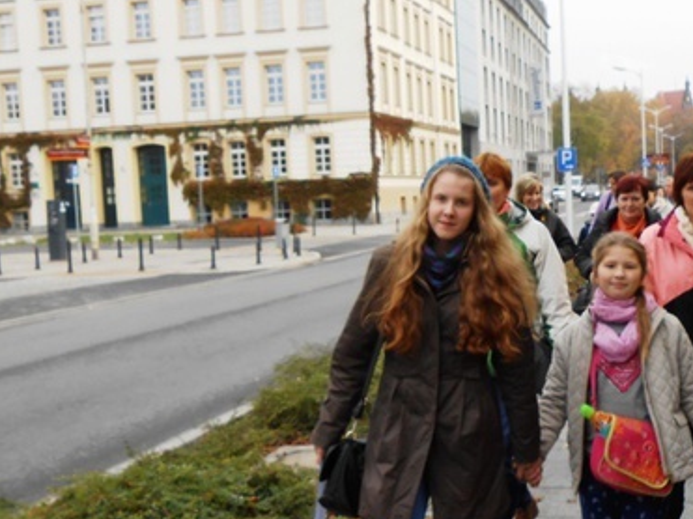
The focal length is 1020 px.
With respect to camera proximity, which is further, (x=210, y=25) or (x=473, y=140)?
(x=473, y=140)

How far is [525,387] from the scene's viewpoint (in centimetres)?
352

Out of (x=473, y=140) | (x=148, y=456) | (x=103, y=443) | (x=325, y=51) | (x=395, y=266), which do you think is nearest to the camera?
(x=395, y=266)

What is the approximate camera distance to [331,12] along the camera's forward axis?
52394 millimetres

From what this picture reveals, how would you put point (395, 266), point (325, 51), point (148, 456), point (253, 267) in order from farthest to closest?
point (325, 51)
point (253, 267)
point (148, 456)
point (395, 266)

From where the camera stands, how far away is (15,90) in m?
58.1

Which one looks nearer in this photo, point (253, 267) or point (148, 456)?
point (148, 456)

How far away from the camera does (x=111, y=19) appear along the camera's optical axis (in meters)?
56.1

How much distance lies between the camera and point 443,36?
66.5m

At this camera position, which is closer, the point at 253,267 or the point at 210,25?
the point at 253,267

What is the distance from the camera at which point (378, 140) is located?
5269cm

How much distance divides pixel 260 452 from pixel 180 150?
160 ft

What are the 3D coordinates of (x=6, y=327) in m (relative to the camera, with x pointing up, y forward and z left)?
(-1.17, 18.15, 5.76)

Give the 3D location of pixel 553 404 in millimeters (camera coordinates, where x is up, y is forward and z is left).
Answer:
(-572, 3940, -817)

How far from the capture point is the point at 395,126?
179 ft

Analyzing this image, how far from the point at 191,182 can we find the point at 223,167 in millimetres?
1910

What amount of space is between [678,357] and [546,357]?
96 cm

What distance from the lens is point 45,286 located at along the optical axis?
2542 centimetres

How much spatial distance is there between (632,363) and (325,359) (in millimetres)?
5388

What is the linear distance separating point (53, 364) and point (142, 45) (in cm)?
4442

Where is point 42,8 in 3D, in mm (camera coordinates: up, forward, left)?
(13513, 57172, 16225)

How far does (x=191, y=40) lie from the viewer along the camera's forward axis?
54.8 m

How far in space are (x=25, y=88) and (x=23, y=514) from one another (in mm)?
55804
